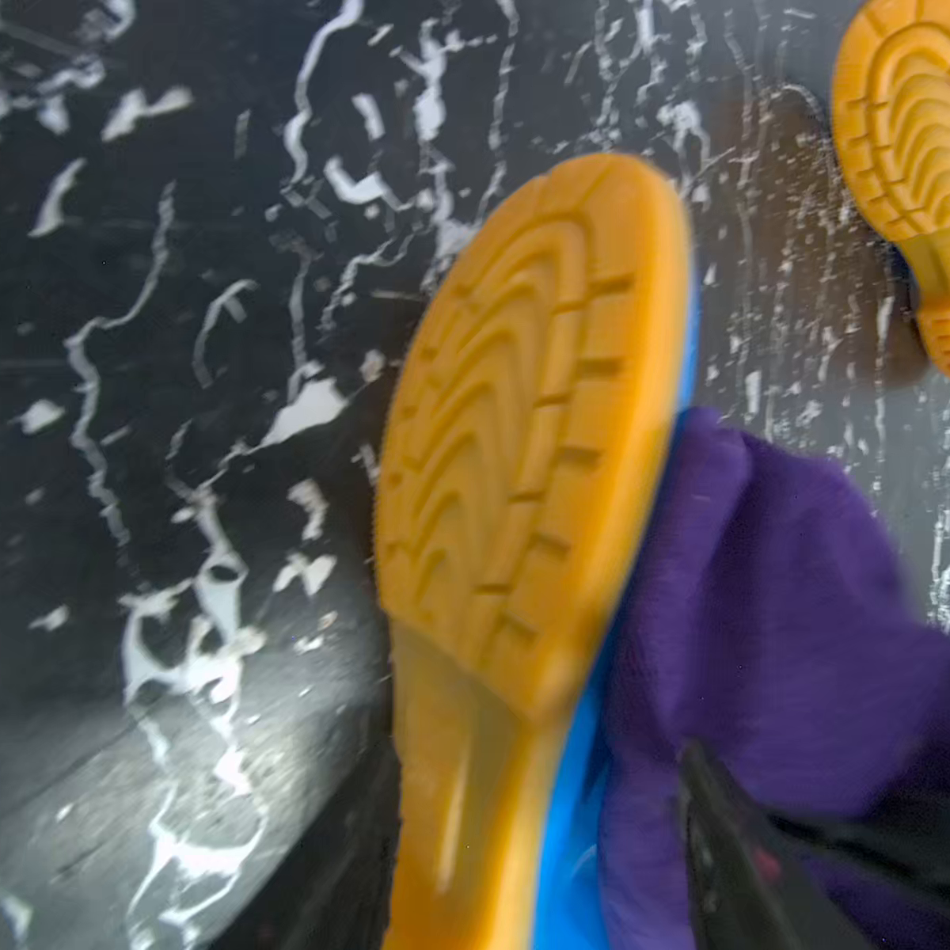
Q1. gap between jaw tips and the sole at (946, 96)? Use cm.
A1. The gap is 33 cm.

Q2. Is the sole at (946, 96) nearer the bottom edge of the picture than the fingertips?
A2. No.

